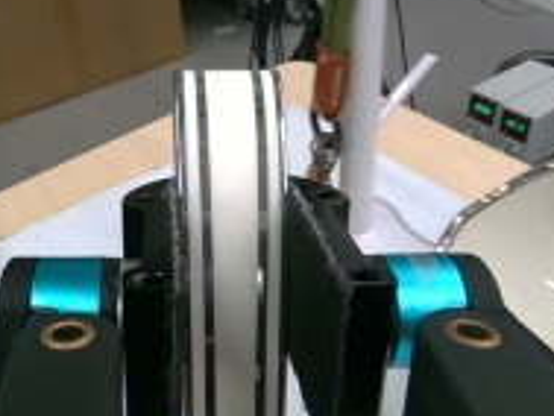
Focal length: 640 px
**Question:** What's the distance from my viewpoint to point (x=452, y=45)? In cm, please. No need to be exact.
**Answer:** 201

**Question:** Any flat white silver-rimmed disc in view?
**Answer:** Yes.

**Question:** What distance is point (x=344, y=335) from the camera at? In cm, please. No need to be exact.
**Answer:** 8

